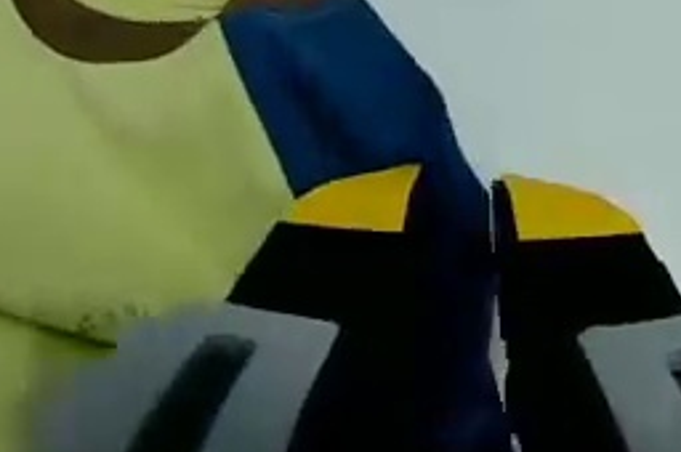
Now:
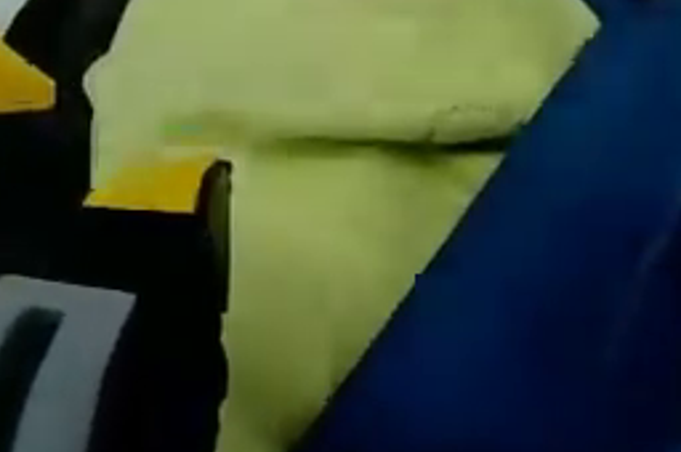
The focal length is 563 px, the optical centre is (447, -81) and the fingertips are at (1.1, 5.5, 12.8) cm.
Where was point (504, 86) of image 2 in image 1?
[172, 276]
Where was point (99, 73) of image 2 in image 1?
out of view
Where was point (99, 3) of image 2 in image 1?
out of view
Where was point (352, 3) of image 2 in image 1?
[58, 98]
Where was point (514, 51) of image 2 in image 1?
[195, 224]
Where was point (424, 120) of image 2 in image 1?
[72, 306]
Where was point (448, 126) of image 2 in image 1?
[107, 320]
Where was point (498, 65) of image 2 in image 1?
[175, 240]
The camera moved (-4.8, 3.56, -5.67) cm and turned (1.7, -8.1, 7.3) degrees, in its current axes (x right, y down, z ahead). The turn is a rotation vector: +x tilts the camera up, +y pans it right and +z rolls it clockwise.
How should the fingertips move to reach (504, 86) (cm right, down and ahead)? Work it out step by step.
In image 1: (172, 276)
Lens distortion: too large to triangulate
Depth: about 16.4 cm
Right of the camera = (x - centre x) * depth / focal length = (504 - 447) * 16.4 / 563 = 1.7 cm
Down from the camera = (y - centre y) * depth / focal length = (86 - (-81)) * 16.4 / 563 = 4.9 cm
From the fingertips = (right, down, depth) - fingertips = (1.7, 4.9, 16.4) - (1.1, 5.5, 12.8) = (0.6, -0.6, 3.6) cm
Between the fingers? no
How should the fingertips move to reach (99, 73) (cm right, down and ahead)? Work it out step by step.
In image 1: out of view, so can't triangulate
Depth: about 19.4 cm
Right of the camera: about -14.4 cm
Down from the camera: about 6.3 cm
From the fingertips = (right, down, depth) - fingertips = (-14.4, 6.3, 19.4) - (1.1, 5.5, 12.8) = (-15.5, 0.8, 6.6) cm
Between the fingers? no
